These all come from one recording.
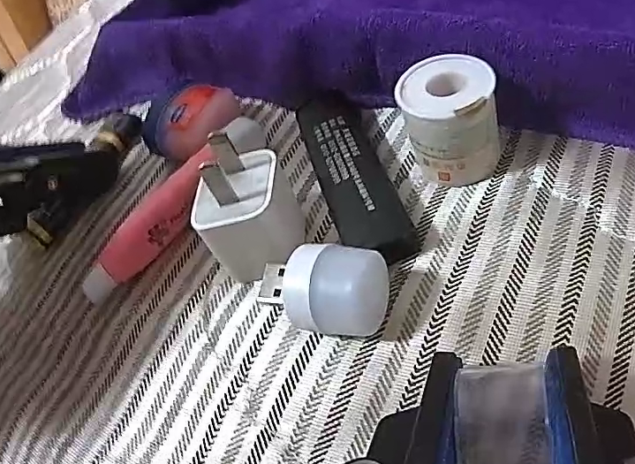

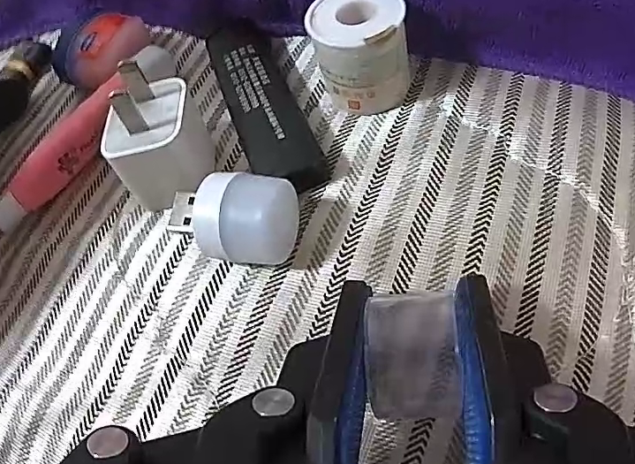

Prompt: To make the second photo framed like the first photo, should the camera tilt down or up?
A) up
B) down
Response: A) up

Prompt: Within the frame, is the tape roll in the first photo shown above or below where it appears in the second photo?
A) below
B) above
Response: A) below

